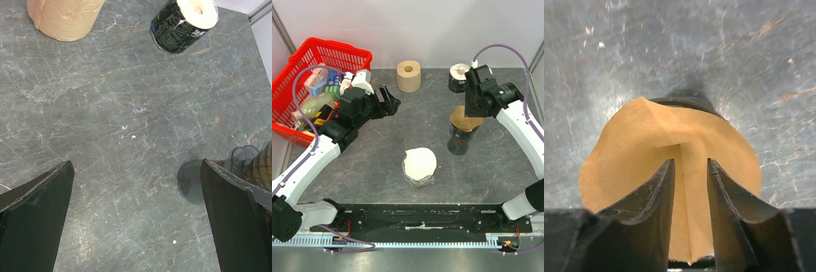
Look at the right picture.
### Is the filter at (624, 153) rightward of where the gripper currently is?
No.

